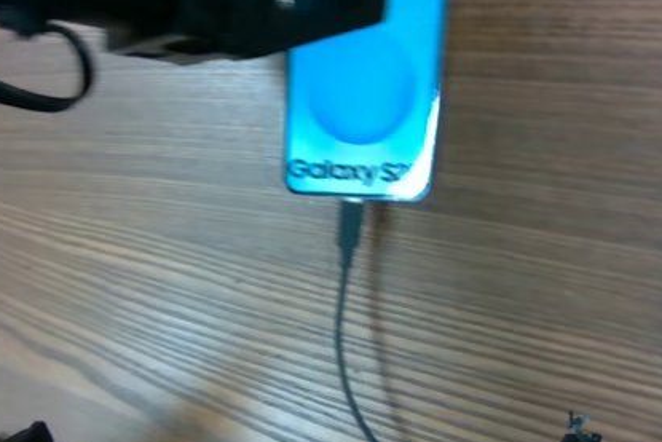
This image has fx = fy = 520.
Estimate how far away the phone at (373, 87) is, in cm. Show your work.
Actual size ≈ 7.1 cm
Endpoints: (289, 82), (440, 92)
Size in pixels = √((440 − 289)² + (92 − 82)²) = 151 px
Depth = focal length × actual size ÷ size in pixels = 520 × 7.1 ÷ 151 = 24.5 cm
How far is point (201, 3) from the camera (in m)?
0.153
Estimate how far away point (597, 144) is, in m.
0.220
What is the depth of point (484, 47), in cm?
23.1
